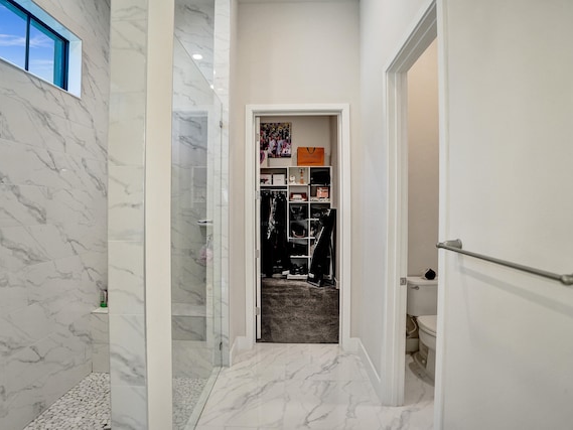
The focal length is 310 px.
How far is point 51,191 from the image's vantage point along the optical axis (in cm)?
191

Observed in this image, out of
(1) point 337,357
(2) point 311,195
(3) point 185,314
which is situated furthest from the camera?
(2) point 311,195

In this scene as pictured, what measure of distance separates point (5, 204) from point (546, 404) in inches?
91.3

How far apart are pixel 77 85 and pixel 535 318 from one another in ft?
9.09

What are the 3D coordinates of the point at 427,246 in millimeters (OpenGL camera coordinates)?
(1149, -255, -2604)

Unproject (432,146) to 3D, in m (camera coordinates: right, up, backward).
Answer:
(1.19, 0.56, -2.61)

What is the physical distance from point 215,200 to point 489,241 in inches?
66.6

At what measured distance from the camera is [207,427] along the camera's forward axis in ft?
5.62

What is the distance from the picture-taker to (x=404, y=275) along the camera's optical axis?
6.41 ft

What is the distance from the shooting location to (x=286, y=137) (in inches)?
213

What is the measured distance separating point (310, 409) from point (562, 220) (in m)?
1.74

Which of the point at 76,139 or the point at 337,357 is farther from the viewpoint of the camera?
the point at 337,357

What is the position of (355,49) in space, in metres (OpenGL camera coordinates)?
(0.60, 1.44, -2.74)

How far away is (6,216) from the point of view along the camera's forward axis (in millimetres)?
1607

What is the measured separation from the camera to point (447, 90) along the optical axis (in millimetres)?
1193

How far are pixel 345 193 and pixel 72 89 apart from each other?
2.24 m

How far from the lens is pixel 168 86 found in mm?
1188

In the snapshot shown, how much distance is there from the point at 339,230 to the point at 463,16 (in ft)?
6.28

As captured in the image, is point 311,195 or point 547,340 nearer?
point 547,340

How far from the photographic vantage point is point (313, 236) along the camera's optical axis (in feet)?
18.0

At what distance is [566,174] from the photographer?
693mm

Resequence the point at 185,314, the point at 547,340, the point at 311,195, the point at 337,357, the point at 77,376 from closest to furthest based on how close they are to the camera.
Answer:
the point at 547,340 → the point at 185,314 → the point at 77,376 → the point at 337,357 → the point at 311,195

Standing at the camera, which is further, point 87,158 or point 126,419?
point 87,158
